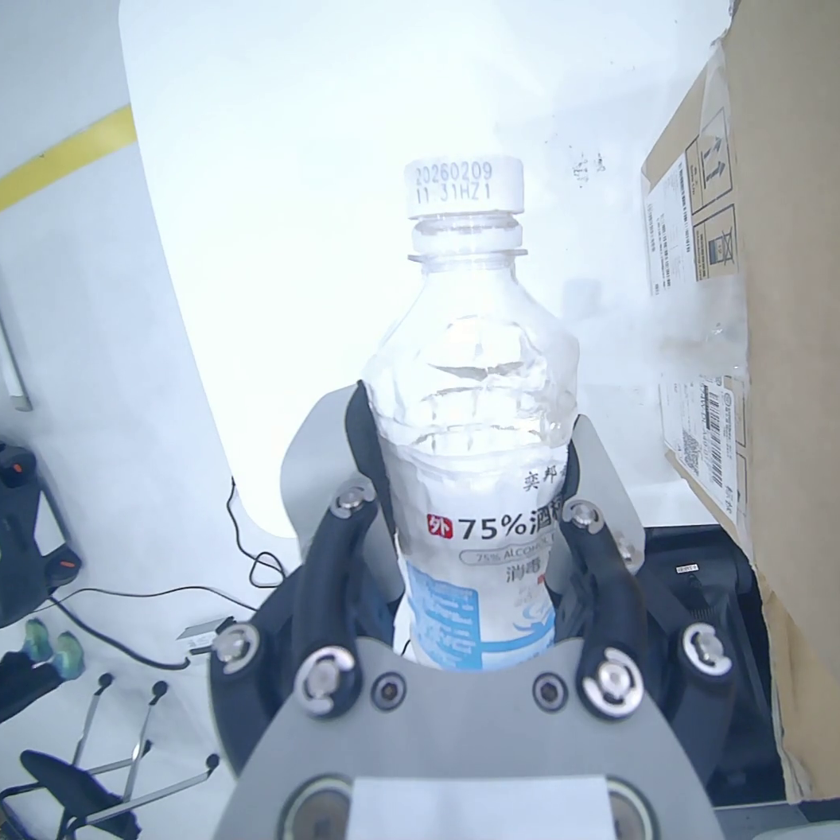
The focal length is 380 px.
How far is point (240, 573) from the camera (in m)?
1.28
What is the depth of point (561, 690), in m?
0.06
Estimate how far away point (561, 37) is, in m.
0.26
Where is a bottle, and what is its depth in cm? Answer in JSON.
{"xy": [472, 356], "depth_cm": 9.2}
